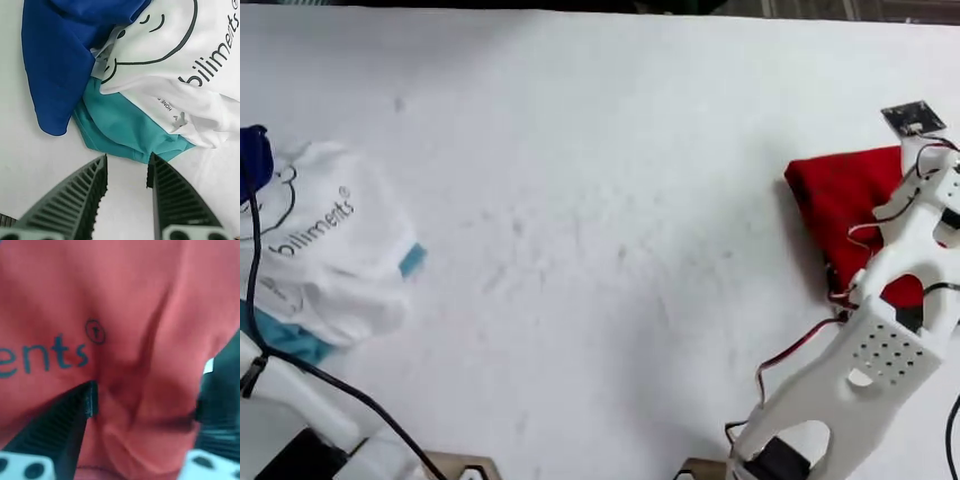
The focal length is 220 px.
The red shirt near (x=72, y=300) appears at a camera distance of 0.115 meters.
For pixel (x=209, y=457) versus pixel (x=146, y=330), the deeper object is pixel (x=146, y=330).
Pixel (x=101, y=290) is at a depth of 0.115 meters.
